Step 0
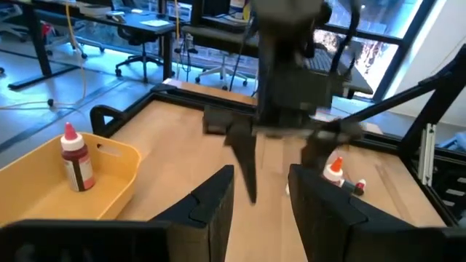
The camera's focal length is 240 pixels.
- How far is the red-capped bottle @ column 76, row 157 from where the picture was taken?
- Around 35.2 centimetres.
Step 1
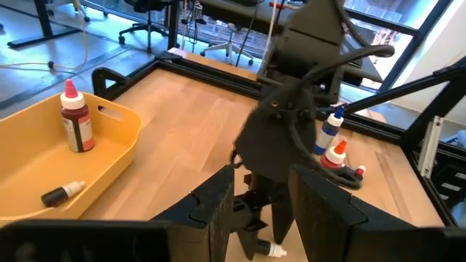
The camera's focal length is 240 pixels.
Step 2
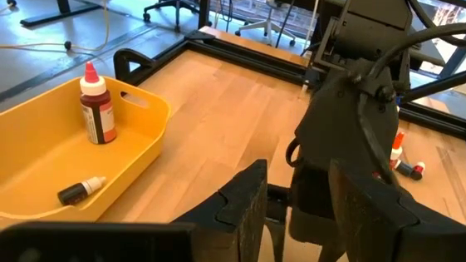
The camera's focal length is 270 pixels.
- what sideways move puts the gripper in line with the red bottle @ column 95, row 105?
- 23.6 centimetres left.
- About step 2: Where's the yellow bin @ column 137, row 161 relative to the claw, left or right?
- Left.
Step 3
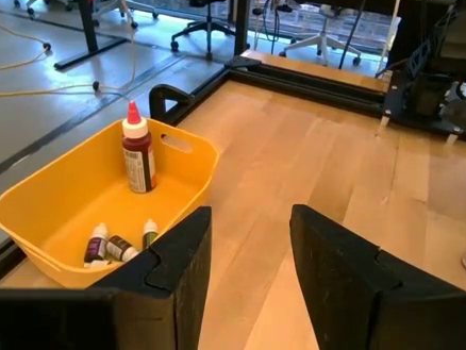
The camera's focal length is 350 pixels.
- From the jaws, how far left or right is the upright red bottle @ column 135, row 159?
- 11.5 centimetres left.
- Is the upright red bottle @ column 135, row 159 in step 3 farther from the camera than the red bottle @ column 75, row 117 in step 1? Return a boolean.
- True
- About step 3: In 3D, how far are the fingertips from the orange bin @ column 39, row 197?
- Around 31.3 centimetres.
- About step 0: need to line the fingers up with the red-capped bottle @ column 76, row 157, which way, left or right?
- Left.
